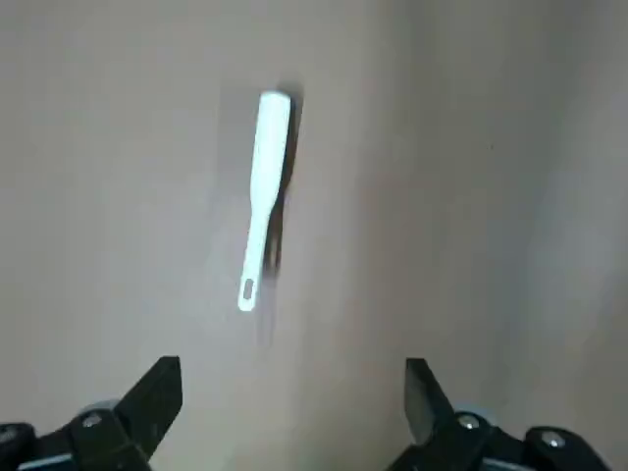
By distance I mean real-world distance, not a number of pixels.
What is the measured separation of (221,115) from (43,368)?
472mm

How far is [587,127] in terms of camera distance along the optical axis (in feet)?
1.696

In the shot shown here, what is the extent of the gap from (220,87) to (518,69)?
1.311 feet

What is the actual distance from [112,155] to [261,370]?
37.8 cm

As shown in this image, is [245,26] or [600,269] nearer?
[245,26]

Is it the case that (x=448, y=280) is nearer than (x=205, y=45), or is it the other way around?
(x=205, y=45)

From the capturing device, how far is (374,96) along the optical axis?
0.510 metres

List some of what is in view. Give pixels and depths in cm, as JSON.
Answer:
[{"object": "brush", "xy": [262, 193], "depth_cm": 48.0}]

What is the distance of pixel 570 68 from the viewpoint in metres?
0.504

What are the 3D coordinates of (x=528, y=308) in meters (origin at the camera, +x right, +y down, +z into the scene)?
(0.318, 0.101, 0.565)

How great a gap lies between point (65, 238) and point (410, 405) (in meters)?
0.570

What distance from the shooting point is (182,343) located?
574mm

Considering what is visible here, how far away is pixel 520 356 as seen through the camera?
58.0cm

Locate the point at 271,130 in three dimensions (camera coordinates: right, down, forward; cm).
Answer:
(-5.4, -13.4, 46.0)

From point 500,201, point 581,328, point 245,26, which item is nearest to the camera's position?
point 245,26

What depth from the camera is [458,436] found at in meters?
0.091

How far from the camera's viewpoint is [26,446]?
9.3cm

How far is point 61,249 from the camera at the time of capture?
548 mm
